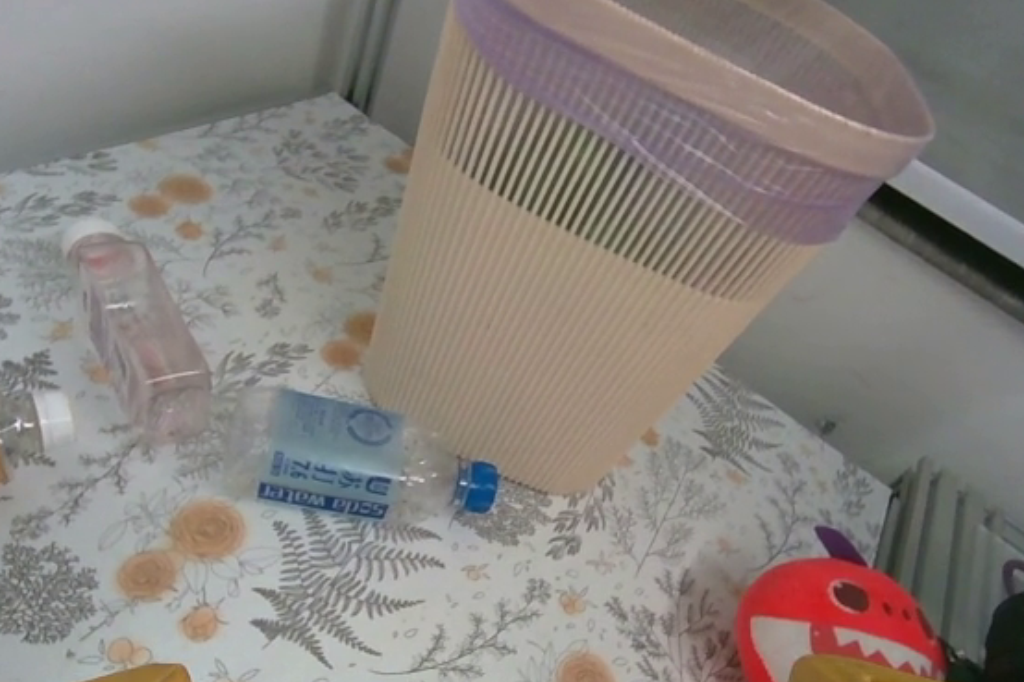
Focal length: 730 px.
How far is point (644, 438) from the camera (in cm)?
59.5
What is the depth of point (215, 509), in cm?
42.2
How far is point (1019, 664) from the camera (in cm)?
39.4
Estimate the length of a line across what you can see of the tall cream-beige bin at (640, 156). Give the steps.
Physical size ≈ 21.6 cm
Edges: (441, 43), (741, 329)
Size in pixels = sqrt((741 - 441)^2 + (329 - 43)^2) = 414 px
